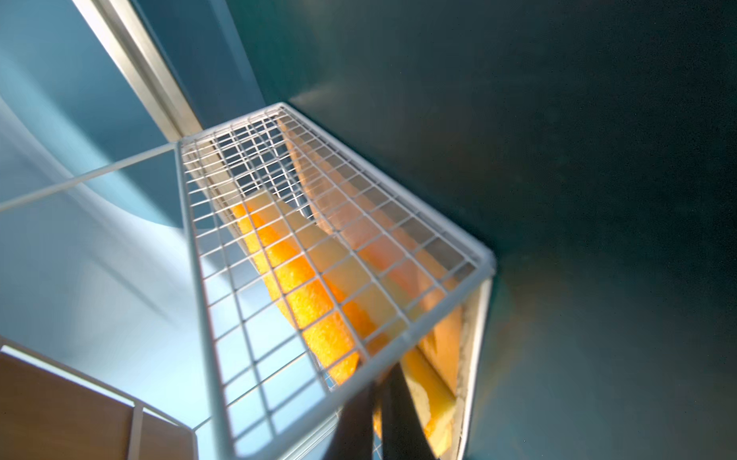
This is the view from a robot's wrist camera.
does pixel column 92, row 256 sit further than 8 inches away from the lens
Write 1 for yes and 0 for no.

1

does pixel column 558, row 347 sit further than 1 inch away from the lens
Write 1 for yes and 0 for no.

1

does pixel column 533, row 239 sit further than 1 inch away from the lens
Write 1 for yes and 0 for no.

1

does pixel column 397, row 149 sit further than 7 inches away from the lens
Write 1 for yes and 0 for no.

0

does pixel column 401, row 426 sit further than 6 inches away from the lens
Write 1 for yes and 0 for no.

0

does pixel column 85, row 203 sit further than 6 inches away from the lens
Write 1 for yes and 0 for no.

1

